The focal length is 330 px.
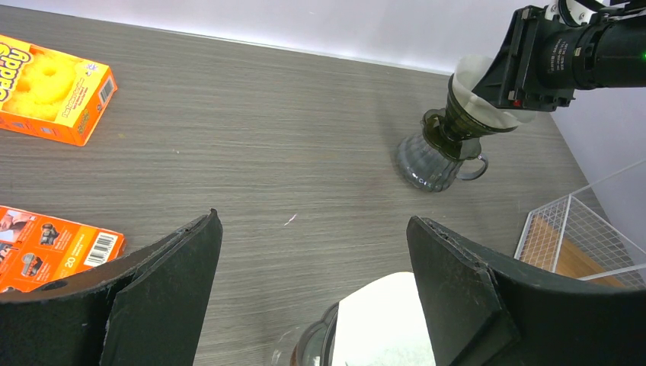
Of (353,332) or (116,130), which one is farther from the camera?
(116,130)

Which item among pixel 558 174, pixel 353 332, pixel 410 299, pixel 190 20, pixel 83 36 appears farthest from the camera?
pixel 558 174

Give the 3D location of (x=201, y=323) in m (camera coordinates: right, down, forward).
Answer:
(-0.046, 0.053, 0.124)

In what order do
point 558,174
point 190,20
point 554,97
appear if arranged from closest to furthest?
1. point 554,97
2. point 190,20
3. point 558,174

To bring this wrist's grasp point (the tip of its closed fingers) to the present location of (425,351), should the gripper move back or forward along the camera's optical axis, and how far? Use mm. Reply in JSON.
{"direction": "forward", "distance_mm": 51}

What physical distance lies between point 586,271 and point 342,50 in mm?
598

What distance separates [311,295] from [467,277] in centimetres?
34.1

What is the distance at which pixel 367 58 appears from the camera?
67.7cm

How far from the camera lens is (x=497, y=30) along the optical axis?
2.191ft

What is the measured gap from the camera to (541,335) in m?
0.062

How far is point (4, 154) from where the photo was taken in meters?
0.372

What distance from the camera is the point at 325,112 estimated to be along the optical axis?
558 mm

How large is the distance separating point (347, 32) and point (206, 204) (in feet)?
1.359

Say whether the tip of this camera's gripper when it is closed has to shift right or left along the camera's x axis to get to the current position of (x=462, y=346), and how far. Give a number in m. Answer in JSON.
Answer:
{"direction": "right", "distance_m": 0.044}

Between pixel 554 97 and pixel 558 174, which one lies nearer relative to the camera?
pixel 554 97

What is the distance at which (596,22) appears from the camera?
28.5cm

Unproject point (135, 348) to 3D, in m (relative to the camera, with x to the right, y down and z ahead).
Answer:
(-0.046, 0.040, 0.079)

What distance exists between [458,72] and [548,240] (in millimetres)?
355

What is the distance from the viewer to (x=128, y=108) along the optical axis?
446 millimetres

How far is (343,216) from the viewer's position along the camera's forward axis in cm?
47.6

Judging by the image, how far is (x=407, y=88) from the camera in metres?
0.661

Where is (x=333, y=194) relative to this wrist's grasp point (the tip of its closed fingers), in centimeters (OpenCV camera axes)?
(1.8, -0.2, 33.8)

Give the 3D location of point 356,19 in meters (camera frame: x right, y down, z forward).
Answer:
(0.060, -0.297, 0.594)

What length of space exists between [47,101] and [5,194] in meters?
0.111

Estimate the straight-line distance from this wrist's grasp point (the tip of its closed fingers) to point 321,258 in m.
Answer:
0.298

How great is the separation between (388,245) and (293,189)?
0.525 feet
